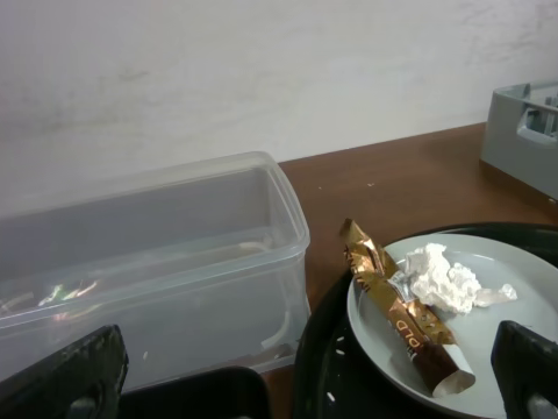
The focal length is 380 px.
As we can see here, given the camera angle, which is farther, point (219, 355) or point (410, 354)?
point (219, 355)

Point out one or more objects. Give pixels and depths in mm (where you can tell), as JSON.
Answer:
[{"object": "clear tub", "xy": [172, 268]}, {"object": "plate", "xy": [543, 314], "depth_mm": 288}]

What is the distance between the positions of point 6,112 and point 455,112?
2.318 feet

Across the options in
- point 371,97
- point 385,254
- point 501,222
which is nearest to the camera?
point 385,254

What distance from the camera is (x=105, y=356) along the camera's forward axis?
9.0cm

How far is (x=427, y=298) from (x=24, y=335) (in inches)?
10.60

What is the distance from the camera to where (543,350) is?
0.235 feet

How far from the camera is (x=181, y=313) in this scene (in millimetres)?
251

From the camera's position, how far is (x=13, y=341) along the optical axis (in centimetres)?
23.4

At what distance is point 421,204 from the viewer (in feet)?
1.55

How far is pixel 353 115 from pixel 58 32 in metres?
0.43

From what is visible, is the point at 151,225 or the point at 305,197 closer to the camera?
the point at 151,225

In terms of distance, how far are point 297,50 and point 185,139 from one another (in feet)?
0.72

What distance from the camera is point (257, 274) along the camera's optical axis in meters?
0.25

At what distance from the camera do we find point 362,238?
0.34 meters

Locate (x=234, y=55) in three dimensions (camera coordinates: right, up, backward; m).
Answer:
(-0.064, 0.225, -0.559)

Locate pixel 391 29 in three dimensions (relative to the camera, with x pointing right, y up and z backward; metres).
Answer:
(0.179, 0.286, -0.585)

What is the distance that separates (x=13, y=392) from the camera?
66mm
